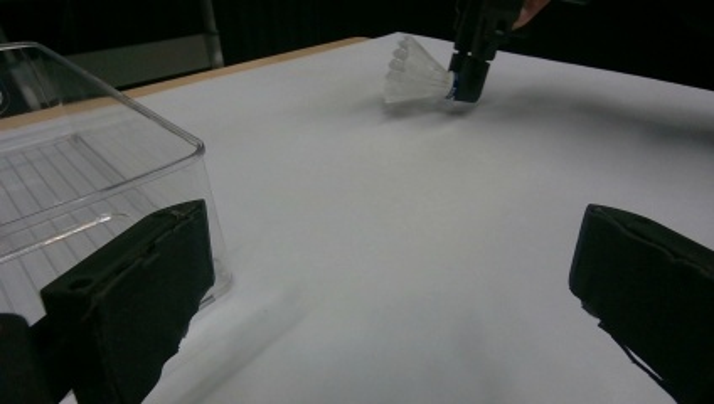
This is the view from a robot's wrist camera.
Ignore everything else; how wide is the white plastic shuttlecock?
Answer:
About 2.1 in
